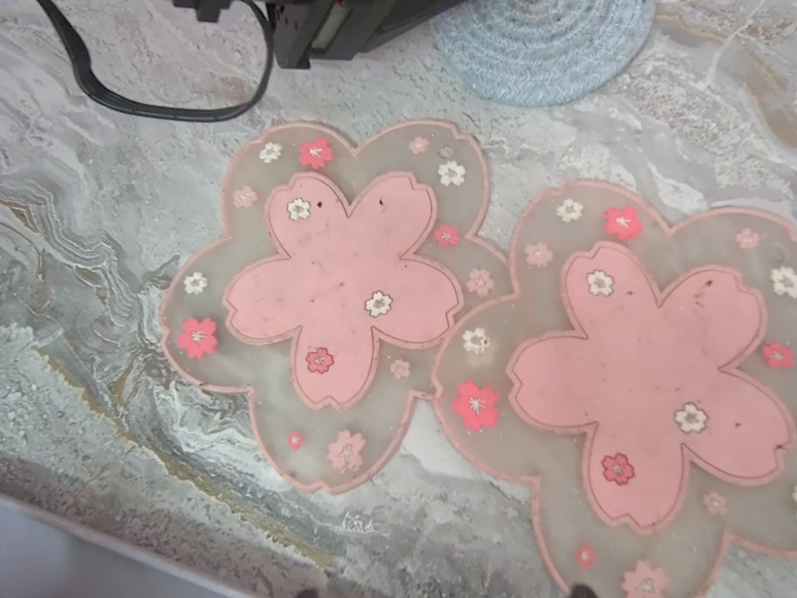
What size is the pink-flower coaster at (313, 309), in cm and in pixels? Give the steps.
Real size ≈ 13.9 cm
Opposite edges: (249, 396), (444, 123)
Size in pixels = √((444 − 249)² + (396 − 123)²) = 335 px
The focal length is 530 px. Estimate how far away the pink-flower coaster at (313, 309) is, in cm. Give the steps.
Depth = focal length × real size ÷ size in pixels = 530 × 13.9 ÷ 335 = 22.0 cm
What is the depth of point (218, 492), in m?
0.206
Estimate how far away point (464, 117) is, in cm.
24.2
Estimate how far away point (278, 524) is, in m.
0.200
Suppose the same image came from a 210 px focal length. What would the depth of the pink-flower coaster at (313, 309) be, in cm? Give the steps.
Depth = focal length × real size ÷ size in pixels = 210 × 13.9 ÷ 335 = 8.7 cm
